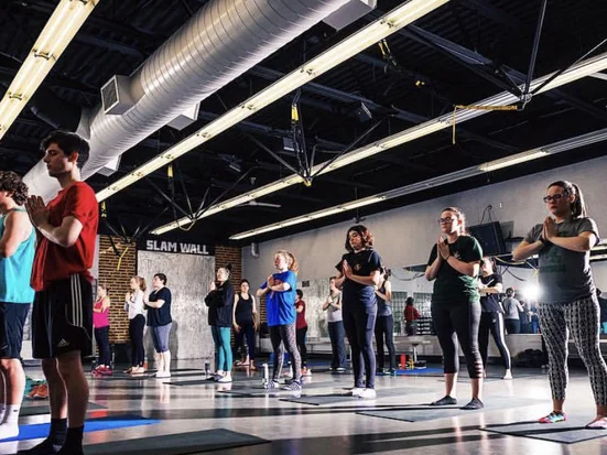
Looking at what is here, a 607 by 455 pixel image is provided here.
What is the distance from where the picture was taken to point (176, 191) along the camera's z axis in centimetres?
1229

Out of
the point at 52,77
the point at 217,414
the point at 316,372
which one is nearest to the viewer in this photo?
the point at 217,414

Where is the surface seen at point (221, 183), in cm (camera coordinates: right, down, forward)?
(-165, -89, 1139)

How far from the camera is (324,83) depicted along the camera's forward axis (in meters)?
7.85

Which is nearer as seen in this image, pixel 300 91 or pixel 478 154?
pixel 300 91

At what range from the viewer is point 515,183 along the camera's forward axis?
1018cm

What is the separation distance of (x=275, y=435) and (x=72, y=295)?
1456 millimetres

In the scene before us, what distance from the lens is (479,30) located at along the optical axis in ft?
21.3

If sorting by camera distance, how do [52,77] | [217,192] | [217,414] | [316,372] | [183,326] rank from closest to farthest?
1. [217,414]
2. [52,77]
3. [316,372]
4. [217,192]
5. [183,326]

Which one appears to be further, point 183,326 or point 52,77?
point 183,326

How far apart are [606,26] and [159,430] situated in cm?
633

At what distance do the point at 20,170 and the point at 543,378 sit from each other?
380 inches

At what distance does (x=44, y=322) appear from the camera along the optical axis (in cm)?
242

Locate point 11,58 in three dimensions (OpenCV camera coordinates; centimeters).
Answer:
(-332, -192, 643)

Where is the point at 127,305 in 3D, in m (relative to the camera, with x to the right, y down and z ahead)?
(-2.94, 1.30, 9.33)

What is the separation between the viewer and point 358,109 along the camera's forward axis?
794 cm

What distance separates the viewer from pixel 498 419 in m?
3.66

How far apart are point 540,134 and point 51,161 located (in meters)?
7.96

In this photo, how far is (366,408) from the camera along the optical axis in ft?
14.1

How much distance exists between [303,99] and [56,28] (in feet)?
13.6

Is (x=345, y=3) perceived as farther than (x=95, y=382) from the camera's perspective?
No

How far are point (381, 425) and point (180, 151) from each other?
223 inches

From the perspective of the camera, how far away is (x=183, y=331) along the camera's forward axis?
14900 millimetres
